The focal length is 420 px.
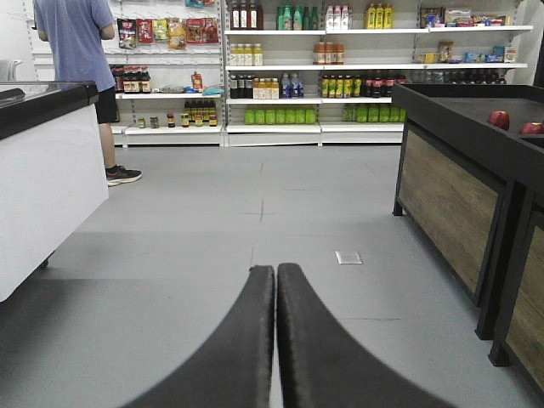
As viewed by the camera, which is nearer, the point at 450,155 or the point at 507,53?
the point at 450,155

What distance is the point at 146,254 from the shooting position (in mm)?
1982

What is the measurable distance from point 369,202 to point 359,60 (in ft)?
6.521

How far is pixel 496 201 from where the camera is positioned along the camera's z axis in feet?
4.618

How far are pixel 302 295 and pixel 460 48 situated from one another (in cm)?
463.9

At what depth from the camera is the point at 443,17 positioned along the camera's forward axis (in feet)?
12.887

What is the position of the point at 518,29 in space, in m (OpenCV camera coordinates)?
(2.222, -1.445, 3.785)

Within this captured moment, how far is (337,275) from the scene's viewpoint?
1.924 m

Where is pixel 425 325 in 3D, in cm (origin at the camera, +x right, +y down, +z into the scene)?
(58.4, 51.0, 159.0)

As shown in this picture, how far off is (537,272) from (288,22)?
10.470ft

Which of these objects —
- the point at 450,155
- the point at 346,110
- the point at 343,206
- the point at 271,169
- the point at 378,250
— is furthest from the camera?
the point at 346,110

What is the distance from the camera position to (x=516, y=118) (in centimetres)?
176.4

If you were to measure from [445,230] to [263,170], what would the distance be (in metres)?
1.785

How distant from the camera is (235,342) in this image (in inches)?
3.16

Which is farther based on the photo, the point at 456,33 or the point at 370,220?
the point at 456,33

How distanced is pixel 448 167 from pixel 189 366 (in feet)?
6.103

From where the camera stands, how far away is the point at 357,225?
2.415 m

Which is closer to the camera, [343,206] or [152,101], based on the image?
[343,206]

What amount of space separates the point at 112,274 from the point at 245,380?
1.912 meters

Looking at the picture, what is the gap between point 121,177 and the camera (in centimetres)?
319.5

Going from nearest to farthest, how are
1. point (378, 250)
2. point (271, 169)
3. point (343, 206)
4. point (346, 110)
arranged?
point (378, 250), point (343, 206), point (271, 169), point (346, 110)

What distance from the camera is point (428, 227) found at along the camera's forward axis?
200.7 cm

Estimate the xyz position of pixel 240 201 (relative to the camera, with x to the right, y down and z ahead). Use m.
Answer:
(-0.197, 0.076, 2.772)
